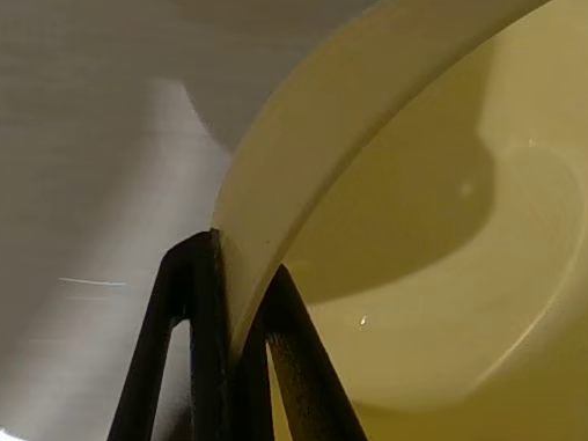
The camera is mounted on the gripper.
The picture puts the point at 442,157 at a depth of 180 mm.
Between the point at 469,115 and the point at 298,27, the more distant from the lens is the point at 298,27.
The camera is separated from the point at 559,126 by 182 mm.
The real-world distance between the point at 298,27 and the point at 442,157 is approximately 103 mm.
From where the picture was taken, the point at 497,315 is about 198 mm away.
